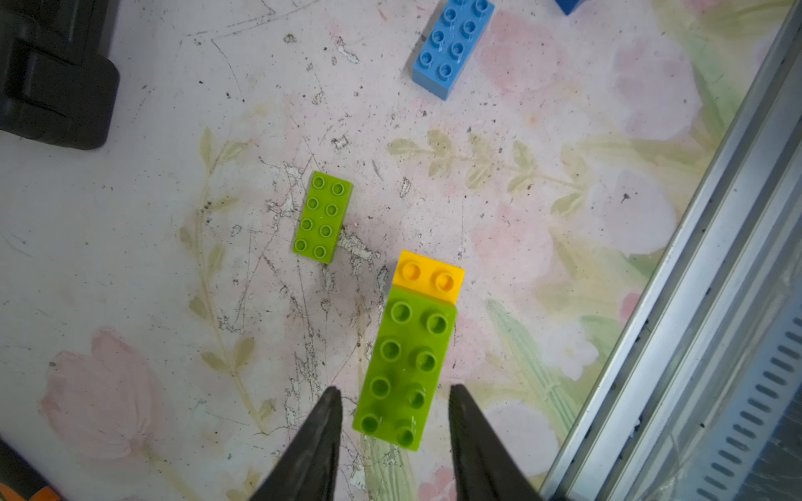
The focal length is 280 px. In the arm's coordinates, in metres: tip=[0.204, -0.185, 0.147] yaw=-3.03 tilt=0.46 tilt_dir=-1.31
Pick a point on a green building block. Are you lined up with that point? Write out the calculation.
Green building block: at (416, 327)
Going straight down, the gripper lands at: (399, 373)
Offset right in the image ≈ 0.007 m
Offset up in the image ≈ 0.017 m
Image right, in the arm's axes = (cos(yaw), sin(yaw)) = (cos(-3.03), sin(-3.03)) = (-0.994, -0.111)
Image up, in the arm's axes = (-sin(yaw), cos(yaw)) = (0.111, -0.994)
Move = offset right × image right + offset up × image up = 0.007 × (-0.994, -0.111) + 0.017 × (0.111, -0.994) = (-0.005, -0.018) m
Goal = tip + move = (0.204, -0.185) + (-0.005, -0.018) = (0.199, -0.203) m
Length of the move = √((-0.005)² + (-0.018)²) = 0.019 m
Lined up (within 0.02 m)? 0.019 < 0.02, so yes
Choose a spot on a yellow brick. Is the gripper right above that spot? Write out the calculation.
Yellow brick: at (424, 275)
Going straight down, the gripper lands at: (399, 373)
Offset right in the image ≈ 0.010 m
Offset up in the image ≈ 0.036 m
Image right, in the arm's axes = (cos(yaw), sin(yaw)) = (cos(-3.03), sin(-3.03)) = (-0.994, -0.111)
Image up, in the arm's axes = (-sin(yaw), cos(yaw)) = (0.111, -0.994)
Move = offset right × image right + offset up × image up = 0.010 × (-0.994, -0.111) + 0.036 × (0.111, -0.994) = (-0.006, -0.037) m
Goal = tip + move = (0.204, -0.185) + (-0.006, -0.037) = (0.198, -0.222) m
Length of the move = √((-0.006)² + (-0.037)²) = 0.037 m
Lined up (within 0.02 m)? 0.037 ≥ 0.02, so no
